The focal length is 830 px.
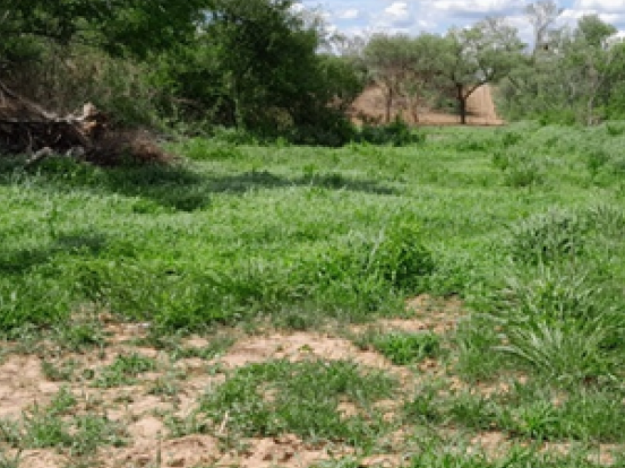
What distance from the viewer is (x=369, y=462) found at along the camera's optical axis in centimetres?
365

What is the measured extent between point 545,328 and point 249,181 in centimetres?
869

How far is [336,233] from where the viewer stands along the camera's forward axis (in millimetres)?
8310

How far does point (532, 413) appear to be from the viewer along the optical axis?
12.9 feet

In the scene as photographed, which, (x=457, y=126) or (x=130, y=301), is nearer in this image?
(x=130, y=301)

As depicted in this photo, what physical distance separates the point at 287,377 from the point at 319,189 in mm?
7364

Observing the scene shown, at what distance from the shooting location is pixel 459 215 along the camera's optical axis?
9.39 metres

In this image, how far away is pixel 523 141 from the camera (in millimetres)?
23203

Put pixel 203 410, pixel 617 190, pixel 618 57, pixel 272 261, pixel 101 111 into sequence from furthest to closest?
pixel 618 57 → pixel 101 111 → pixel 617 190 → pixel 272 261 → pixel 203 410

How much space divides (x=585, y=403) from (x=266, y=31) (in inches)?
835

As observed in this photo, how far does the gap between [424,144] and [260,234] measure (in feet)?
55.3

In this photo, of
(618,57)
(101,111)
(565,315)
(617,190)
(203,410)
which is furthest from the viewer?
(618,57)

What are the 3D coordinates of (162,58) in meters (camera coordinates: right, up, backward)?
(-3.84, 4.58, -22.86)

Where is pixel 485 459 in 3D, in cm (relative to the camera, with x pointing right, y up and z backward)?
(74, -96, -343)

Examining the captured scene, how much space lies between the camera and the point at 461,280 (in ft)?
21.6

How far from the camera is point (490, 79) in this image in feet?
142

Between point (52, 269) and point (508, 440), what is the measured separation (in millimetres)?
4185

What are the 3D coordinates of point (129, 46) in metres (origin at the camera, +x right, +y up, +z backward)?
(-2.93, 3.04, -14.33)

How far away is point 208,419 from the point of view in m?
4.14

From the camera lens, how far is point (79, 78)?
17124 millimetres

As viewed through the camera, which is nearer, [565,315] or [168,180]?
[565,315]

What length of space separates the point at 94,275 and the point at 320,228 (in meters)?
2.70
